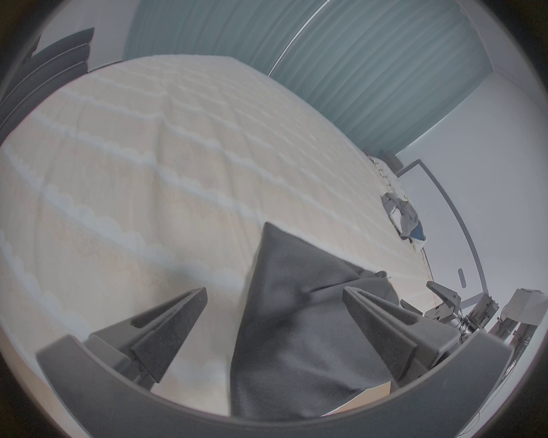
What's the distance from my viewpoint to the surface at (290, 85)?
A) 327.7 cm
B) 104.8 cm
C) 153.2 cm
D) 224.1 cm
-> B
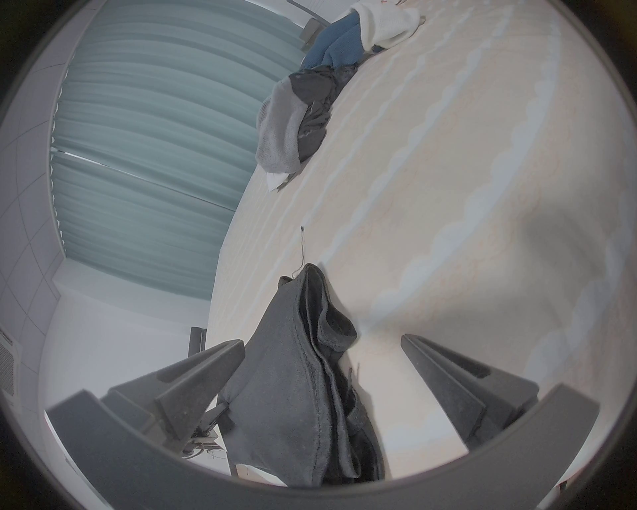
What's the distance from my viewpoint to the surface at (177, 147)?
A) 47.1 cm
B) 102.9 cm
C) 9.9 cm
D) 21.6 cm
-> B
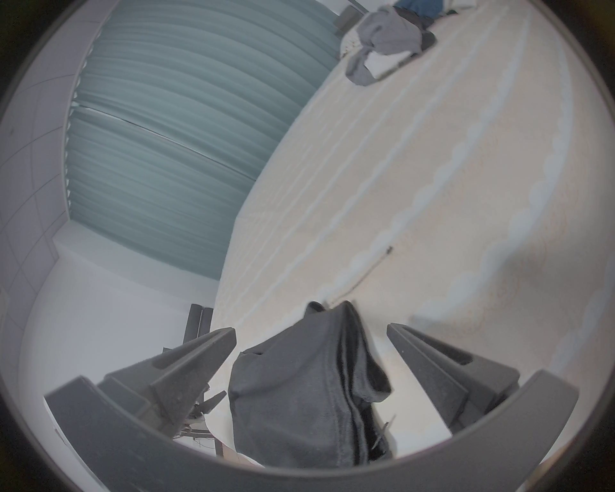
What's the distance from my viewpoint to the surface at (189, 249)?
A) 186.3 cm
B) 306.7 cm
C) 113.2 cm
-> A
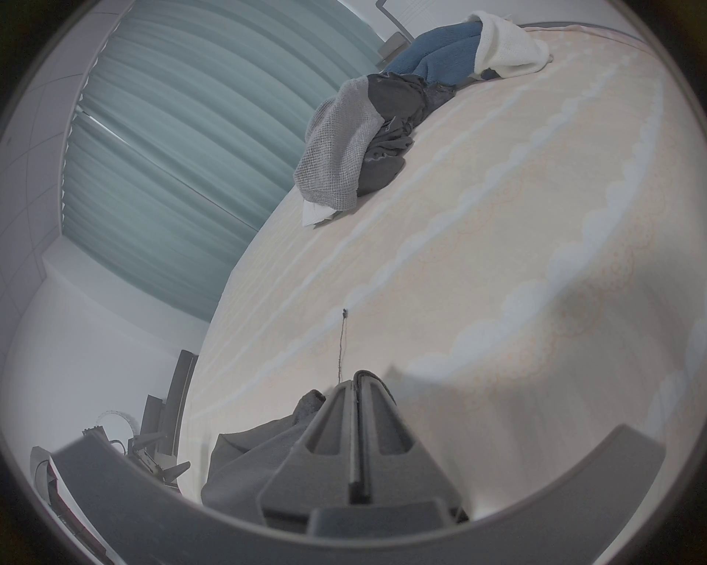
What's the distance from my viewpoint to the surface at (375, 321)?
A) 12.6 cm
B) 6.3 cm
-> A
